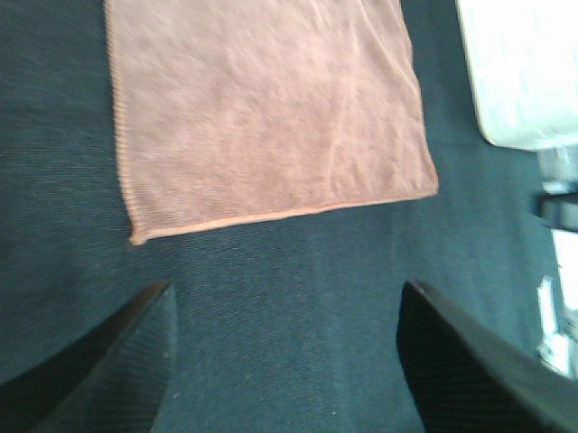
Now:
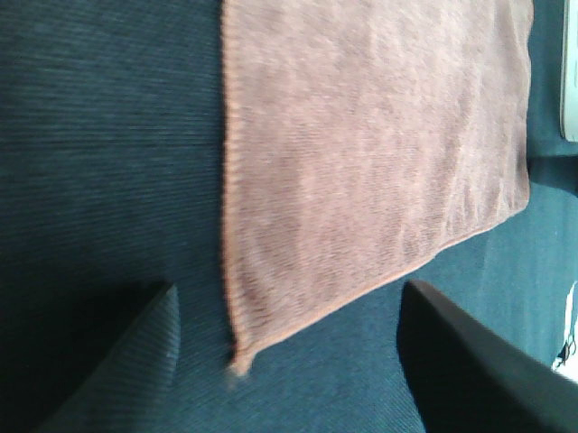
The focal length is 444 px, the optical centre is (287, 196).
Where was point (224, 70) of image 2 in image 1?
[110, 68]
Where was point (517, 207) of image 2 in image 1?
[425, 190]
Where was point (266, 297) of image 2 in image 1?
[156, 204]
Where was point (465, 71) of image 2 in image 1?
[332, 82]
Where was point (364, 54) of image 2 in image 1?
[223, 66]
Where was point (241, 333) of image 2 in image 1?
[137, 221]
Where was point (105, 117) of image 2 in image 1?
[36, 87]
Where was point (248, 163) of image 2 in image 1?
[133, 121]
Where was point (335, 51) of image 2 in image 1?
[197, 63]
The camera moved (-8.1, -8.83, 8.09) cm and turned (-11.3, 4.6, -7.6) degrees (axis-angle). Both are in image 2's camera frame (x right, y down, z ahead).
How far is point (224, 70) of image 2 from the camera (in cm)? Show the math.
Same point in image 1: (110, 68)
Lens distortion: small
Corrected for the turn = (110, 68) rotated by (11.3, -4.6, 7.6) degrees = (76, -70)
Shift in x = 76 - 224 = -148 px
Pixels from centre = 76 - 287 = -211 px
Depth = (focal length * move right - pixels from centre * move ahead) / shift = (444 * (-8.1) - (-211) * 8.09) / (-148) = (-3596.4 - (-1706.99)) / (-148) = -1889.41 / (-148) = 12.8 cm
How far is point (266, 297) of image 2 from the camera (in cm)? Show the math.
Same point in image 1: (156, 204)
Lens distortion: small
Corrected for the turn = (156, 204) rotated by (11.3, -4.6, 7.6) degrees = (119, 94)
Shift in y = 94 - 297 = -203 px
Pixels from centre = 94 - 196 = -102 px
Depth = (focal length * move down - pixels from centre * move ahead) / shift = (444 * (-8.83) - (-102) * 8.09) / (-203) = (-3920.52 - (-825.18)) / (-203) = -3095.34 / (-203) = 15.2 cm
